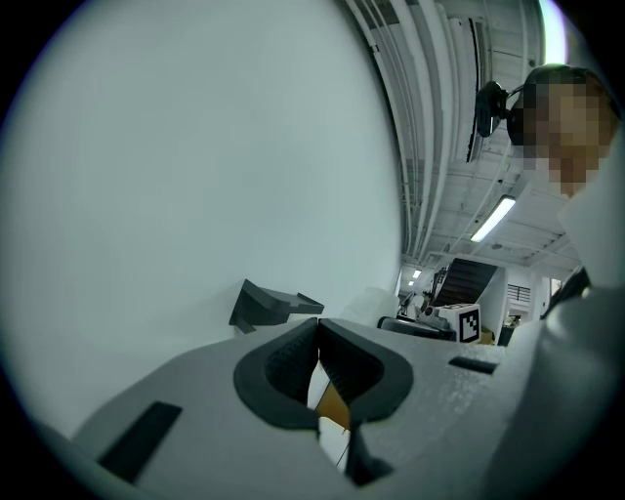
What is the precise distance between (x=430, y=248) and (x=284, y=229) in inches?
169.61

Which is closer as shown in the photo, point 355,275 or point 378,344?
point 378,344

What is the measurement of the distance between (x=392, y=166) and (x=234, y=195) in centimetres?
144.8

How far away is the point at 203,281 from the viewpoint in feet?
0.647

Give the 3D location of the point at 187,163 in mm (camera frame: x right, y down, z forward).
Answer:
(-172, -116, 148)

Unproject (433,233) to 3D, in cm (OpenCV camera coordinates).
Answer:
(263.1, -32.4, 274.2)

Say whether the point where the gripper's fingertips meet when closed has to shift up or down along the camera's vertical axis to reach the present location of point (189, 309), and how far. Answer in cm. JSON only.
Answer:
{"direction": "down", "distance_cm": 4.2}

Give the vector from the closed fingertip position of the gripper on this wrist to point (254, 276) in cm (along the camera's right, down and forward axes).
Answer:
(-12.5, 0.2, 16.5)

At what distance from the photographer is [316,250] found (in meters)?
0.431

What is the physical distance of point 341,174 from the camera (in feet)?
1.543

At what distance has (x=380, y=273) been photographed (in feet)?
4.514

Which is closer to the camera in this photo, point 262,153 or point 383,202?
point 262,153

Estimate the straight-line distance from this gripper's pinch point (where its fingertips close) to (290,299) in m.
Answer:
0.190

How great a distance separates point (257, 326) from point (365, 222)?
26.81 inches

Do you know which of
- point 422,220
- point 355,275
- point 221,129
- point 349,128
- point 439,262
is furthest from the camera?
point 439,262

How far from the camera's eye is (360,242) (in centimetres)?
73.4

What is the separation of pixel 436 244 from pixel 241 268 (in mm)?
4181

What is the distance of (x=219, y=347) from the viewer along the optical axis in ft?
0.204

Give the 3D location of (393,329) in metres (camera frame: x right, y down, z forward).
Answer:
(0.118, 0.121, 0.189)

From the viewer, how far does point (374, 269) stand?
3.628 feet

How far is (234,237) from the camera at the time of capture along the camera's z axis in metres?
0.231

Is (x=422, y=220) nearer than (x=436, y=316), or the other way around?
(x=436, y=316)

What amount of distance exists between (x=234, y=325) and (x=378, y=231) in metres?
1.019

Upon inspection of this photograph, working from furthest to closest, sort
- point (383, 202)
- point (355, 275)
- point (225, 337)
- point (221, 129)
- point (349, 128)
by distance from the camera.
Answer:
point (383, 202) → point (355, 275) → point (349, 128) → point (225, 337) → point (221, 129)

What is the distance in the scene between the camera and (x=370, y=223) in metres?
0.817

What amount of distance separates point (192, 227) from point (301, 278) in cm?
28.3

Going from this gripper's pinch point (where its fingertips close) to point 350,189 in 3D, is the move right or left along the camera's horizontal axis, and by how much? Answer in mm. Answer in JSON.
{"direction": "right", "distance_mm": 131}
